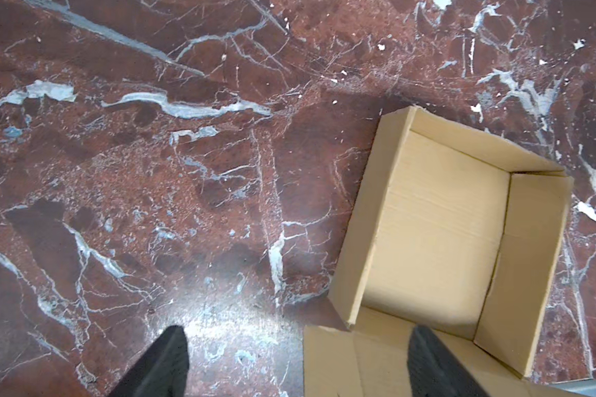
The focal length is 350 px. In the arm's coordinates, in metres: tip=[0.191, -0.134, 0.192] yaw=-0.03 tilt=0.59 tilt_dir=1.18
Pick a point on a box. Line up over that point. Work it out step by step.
Box: pixel (459, 216)
Going straight down, the gripper lands at: (241, 237)
Offset right in the picture ≈ 0.195 m
Offset up in the picture ≈ 0.010 m
Picture right, in the arm's axes = (cos(yaw), sin(yaw)) = (cos(-0.03), sin(-0.03)) = (1.000, -0.030)
Picture up, in the arm's axes = (-sin(yaw), cos(yaw)) = (0.030, 1.000)
Move = offset right * picture right + offset up * picture up = 0.195 * (1.000, -0.030) + 0.010 * (0.030, 1.000) = (0.195, 0.004) m
Target = tip + move = (0.191, -0.134) + (0.195, 0.004) = (0.386, -0.130) m
Distance to move = sqrt(0.195^2 + 0.004^2) = 0.195 m
Already lined up (within 0.02 m)? 0.195 >= 0.02, so no
